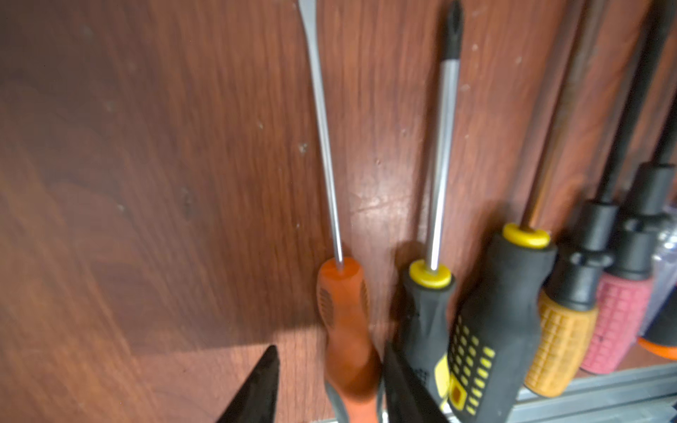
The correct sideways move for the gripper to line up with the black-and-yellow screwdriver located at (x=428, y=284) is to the right.
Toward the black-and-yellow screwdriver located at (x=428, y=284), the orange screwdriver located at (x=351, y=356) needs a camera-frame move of 1 inch to the right, 1 inch up and 0 inches back.
